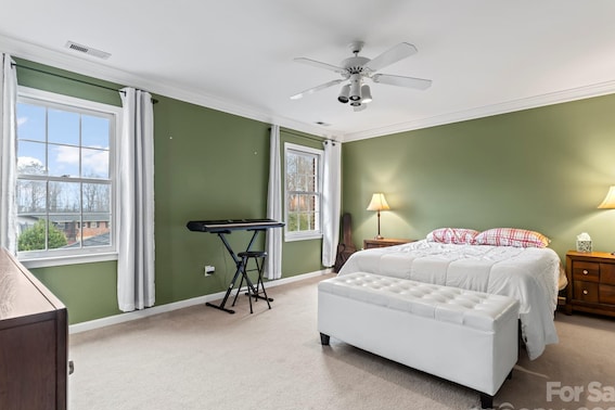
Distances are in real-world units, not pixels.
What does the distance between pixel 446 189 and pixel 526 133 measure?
3.99ft

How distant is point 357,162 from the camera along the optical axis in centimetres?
612

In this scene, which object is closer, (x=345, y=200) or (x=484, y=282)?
(x=484, y=282)

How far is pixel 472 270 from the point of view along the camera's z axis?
8.71 feet

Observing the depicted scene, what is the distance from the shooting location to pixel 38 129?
10.1 feet

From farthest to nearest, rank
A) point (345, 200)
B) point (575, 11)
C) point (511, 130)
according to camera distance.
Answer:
point (345, 200) → point (511, 130) → point (575, 11)

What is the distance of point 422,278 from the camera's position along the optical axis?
286 centimetres

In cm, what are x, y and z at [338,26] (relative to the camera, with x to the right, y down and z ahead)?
(24, -136, 257)

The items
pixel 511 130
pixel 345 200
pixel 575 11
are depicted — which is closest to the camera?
pixel 575 11

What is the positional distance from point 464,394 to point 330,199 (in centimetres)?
405

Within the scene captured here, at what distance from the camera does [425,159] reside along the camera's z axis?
5.17 metres

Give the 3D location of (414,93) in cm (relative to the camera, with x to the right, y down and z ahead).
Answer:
(129, -133, 401)

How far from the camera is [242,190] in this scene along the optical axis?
4.64 meters

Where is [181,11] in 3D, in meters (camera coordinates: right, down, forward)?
(-0.90, -1.38, 2.42)

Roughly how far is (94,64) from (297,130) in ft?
9.51

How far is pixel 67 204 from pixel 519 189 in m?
5.17

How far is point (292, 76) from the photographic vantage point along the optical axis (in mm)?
3556

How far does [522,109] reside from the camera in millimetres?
4254

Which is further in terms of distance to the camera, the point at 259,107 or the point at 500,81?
the point at 259,107

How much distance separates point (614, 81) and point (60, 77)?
565 centimetres

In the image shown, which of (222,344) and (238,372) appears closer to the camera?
(238,372)

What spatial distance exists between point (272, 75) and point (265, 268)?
2610 millimetres

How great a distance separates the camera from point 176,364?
2.52m
